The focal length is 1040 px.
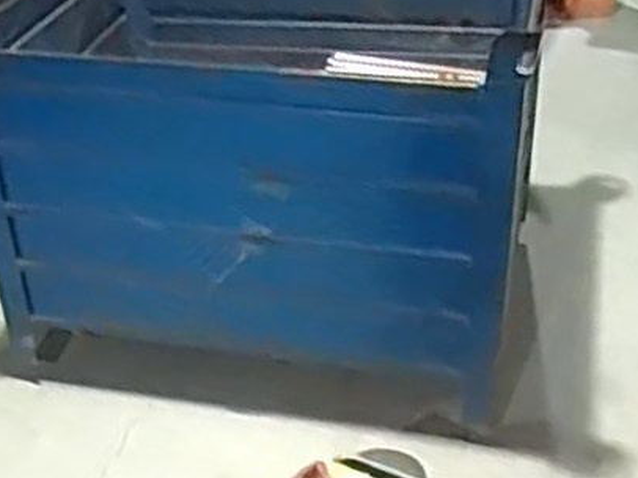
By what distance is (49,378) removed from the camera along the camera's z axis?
200.4cm

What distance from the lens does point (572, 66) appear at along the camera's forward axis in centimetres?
265.3

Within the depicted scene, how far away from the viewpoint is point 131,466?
1.776 m

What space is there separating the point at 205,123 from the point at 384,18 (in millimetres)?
562

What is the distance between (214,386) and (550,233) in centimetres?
78.6

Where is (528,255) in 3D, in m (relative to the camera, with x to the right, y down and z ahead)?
(0.432, 0.035, 2.168)

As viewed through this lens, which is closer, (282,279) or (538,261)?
(282,279)

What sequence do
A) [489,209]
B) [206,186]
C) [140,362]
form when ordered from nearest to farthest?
[489,209]
[206,186]
[140,362]

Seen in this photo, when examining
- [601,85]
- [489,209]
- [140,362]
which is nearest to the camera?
[489,209]

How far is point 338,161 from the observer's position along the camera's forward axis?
170.4 cm

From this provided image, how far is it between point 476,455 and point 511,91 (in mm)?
671

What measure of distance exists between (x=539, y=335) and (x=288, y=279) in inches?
20.77

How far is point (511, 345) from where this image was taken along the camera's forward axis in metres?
1.996

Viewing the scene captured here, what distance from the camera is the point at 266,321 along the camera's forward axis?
187.7cm

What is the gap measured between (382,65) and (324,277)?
535 millimetres

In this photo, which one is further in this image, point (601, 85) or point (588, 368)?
point (601, 85)

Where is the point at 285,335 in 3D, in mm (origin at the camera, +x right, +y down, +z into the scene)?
(-62, 176, 1884)

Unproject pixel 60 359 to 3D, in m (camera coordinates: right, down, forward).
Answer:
(-0.504, 0.234, 1.997)

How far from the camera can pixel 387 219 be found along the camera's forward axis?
1.698m

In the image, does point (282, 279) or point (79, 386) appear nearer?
point (282, 279)

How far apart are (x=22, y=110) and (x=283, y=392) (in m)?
0.703

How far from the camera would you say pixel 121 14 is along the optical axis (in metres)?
2.235

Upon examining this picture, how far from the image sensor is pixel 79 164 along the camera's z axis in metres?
1.777
